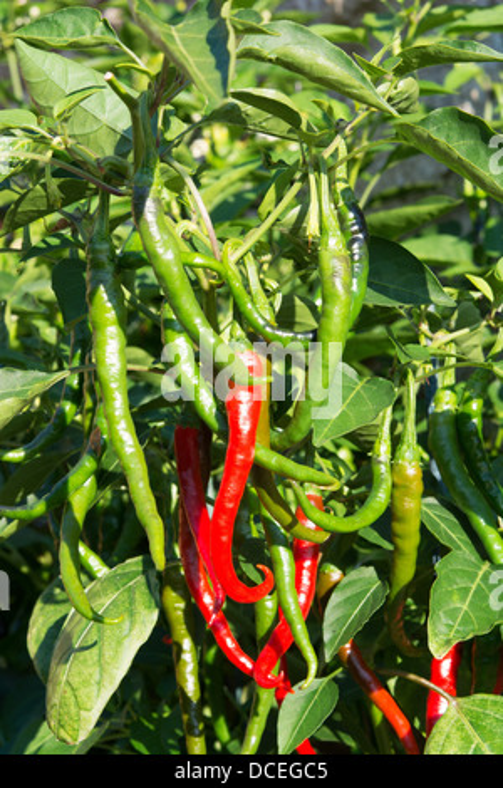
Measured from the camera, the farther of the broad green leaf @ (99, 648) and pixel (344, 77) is the broad green leaf @ (99, 648).
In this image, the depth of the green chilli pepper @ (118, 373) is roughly 54 cm.
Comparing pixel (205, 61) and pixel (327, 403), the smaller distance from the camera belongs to pixel (205, 61).
